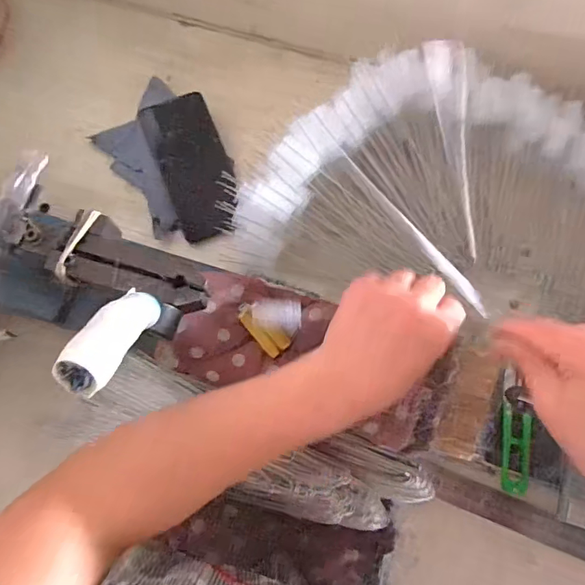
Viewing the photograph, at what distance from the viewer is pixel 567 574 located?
411mm

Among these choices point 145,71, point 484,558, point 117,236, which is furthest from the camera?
point 145,71

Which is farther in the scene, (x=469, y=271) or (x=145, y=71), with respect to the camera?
(x=145, y=71)

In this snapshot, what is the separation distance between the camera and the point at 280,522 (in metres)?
0.411

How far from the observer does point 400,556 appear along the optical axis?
1.363ft

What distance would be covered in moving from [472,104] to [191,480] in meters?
0.442

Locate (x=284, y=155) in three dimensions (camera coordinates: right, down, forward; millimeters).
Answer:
(-8, -131, 451)

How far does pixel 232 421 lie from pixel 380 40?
440 millimetres

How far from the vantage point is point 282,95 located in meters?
0.574

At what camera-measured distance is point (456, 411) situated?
0.403m

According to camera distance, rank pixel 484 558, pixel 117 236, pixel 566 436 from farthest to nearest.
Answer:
pixel 484 558
pixel 117 236
pixel 566 436

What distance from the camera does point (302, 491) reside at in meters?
0.386

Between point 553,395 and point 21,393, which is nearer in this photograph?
point 553,395

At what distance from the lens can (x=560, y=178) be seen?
491 mm

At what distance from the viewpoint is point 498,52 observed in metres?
0.496

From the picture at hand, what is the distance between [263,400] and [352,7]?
42.4 cm

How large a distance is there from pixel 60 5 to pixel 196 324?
444 mm

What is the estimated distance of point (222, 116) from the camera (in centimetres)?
57.1

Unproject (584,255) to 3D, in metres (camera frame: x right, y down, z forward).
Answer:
(0.302, -0.037, 0.488)

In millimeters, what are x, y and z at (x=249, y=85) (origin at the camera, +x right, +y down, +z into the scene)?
(-53, -250, 571)

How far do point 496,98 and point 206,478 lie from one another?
458 mm

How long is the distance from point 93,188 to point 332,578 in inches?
18.10

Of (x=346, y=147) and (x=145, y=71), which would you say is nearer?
(x=346, y=147)
